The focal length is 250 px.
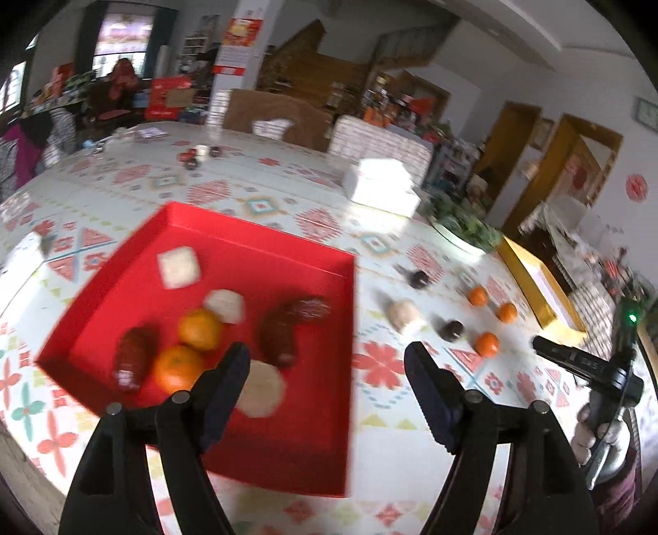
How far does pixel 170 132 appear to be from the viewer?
21.27 inches

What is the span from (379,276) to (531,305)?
0.407 metres

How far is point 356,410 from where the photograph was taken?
18.5 cm

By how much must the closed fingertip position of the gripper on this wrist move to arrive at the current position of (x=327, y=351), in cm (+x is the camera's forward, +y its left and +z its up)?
(8.5, 0.0, -3.0)

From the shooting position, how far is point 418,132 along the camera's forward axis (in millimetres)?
2452

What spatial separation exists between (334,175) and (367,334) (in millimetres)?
431

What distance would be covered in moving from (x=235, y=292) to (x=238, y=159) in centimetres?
39.7

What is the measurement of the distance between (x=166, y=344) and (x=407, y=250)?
0.361 meters

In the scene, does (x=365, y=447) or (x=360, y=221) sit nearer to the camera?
(x=365, y=447)

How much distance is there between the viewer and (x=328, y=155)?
688 mm

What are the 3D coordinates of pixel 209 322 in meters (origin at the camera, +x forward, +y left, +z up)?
(0.168, 0.086, -0.032)

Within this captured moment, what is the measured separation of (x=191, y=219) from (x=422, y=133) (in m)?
2.966

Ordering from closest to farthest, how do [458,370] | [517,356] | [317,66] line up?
1. [458,370]
2. [517,356]
3. [317,66]

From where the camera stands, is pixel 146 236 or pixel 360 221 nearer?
pixel 146 236

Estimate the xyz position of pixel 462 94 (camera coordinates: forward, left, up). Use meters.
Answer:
(3.248, -2.486, 3.376)

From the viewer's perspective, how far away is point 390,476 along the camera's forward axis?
0.478ft

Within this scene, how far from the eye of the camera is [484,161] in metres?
3.048

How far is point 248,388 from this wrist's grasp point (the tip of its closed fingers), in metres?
0.064

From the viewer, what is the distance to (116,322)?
158 mm

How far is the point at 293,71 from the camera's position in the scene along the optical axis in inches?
113.43

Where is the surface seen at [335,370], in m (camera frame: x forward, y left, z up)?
(0.203, -0.006, -0.078)

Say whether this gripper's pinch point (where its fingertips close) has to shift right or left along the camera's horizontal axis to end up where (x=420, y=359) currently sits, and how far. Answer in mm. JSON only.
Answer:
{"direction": "right", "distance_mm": 37}

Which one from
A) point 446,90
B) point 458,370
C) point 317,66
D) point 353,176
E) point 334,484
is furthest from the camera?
point 446,90

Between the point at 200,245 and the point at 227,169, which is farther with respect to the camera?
the point at 227,169

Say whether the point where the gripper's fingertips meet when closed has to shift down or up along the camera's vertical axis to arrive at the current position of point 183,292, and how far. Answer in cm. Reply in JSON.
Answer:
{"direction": "up", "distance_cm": 2.1}

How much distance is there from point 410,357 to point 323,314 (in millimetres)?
126

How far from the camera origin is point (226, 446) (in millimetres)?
131
